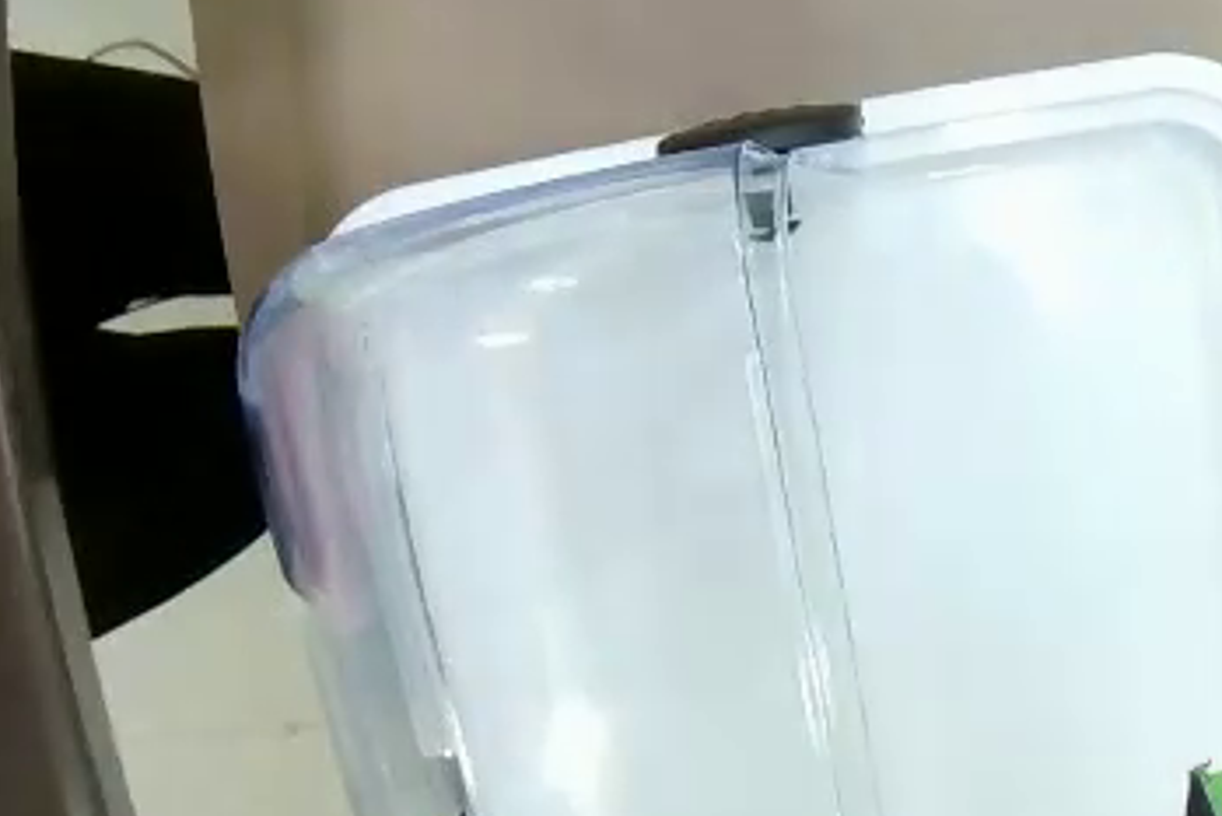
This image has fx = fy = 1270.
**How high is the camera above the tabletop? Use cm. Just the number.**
38.6

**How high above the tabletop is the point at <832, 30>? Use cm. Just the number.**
0.0

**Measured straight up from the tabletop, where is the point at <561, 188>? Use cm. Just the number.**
2.8

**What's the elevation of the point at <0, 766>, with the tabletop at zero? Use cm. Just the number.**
19.3

